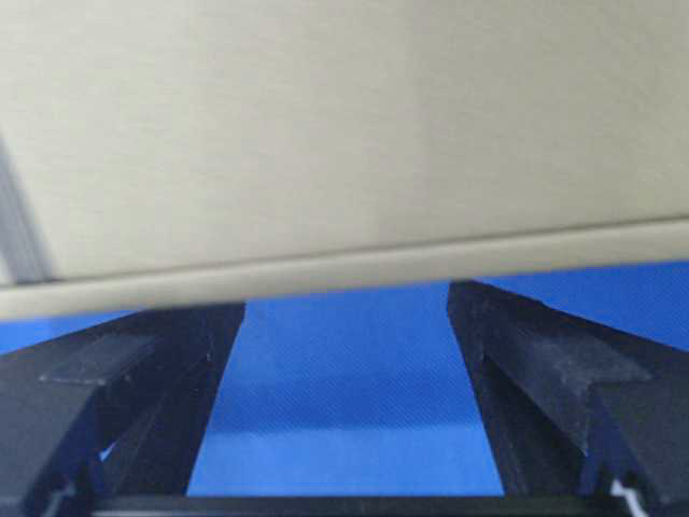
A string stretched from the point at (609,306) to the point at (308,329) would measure 11.0 cm.
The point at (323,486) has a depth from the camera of 25.4 cm.
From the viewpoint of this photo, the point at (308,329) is 24.9 cm away.
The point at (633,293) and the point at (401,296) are 8.6 cm apart.
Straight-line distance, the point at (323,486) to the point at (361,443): 2.1 cm.
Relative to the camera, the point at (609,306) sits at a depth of 25.6 cm.
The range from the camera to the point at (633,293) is 25.6 cm.
